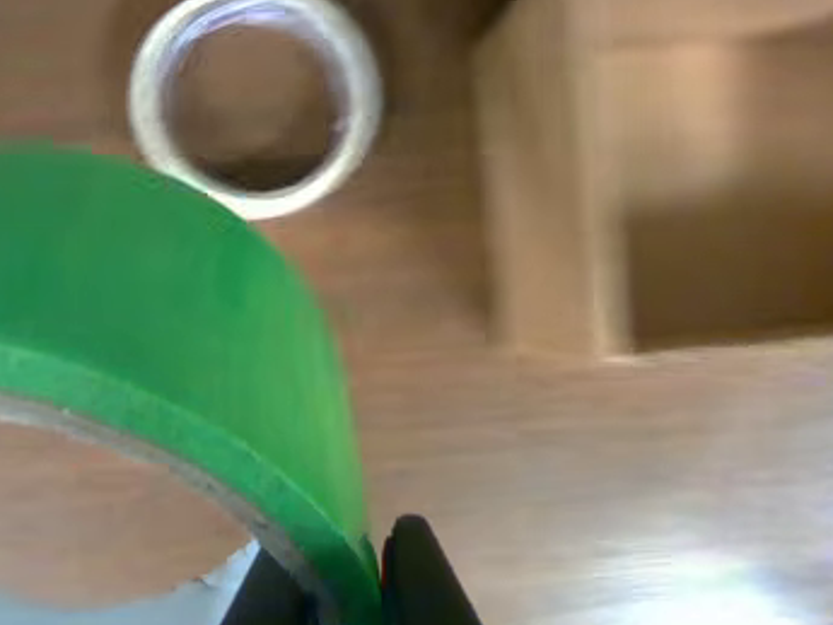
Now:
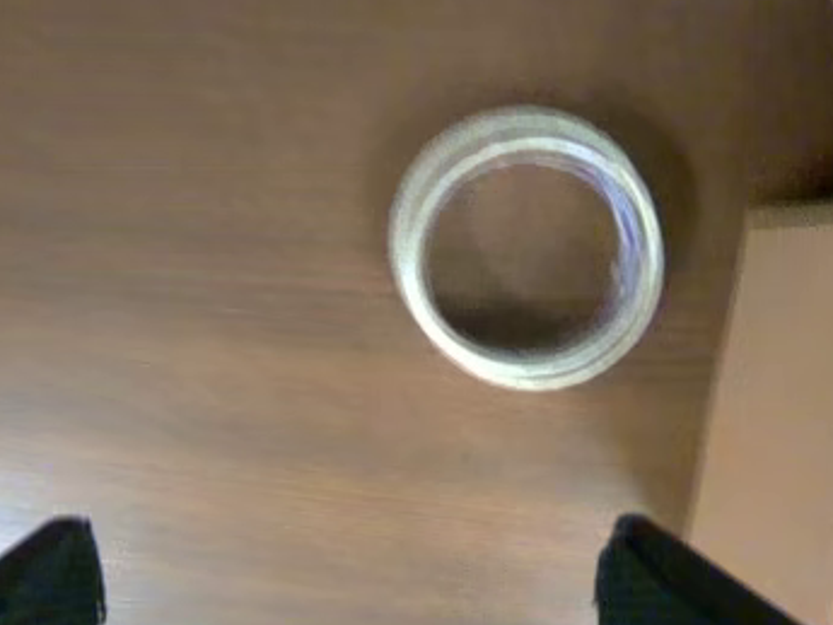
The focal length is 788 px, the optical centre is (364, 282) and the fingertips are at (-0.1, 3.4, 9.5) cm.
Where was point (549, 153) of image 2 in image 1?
[263, 13]
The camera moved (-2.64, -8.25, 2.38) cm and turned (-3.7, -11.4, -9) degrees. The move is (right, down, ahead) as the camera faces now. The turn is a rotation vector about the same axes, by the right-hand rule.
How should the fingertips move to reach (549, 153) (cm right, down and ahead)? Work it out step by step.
Match in image 1: (263, 13)
Lens distortion: small
With the camera's turn undone = (263, 13) rotated by (3.7, 11.4, 9) degrees = (468, -45)
Parallax in y = -45 - 153 = -198 px
Pixels from centre = -45 - 282 = -327 px
Depth = (focal length * move down - pixels from centre * move ahead) / parallax = (788 * (-8.25) - (-327) * 2.38) / (-198) = (-6501 - (-778.26)) / (-198) = -5722.74 / (-198) = 28.9 cm
Right of the camera = (x - centre x) * depth / focal length = (549 - 364) * 28.9 / 788 = 6.8 cm
Down from the camera = (y - centre y) * depth / focal length = (153 - 282) * 28.9 / 788 = -4.7 cm
From the fingertips = (right, down, depth) - fingertips = (6.8, -4.7, 28.9) - (-0.1, 3.4, 9.5) = (6.9, -8.1, 19.4) cm
Between the fingers? no
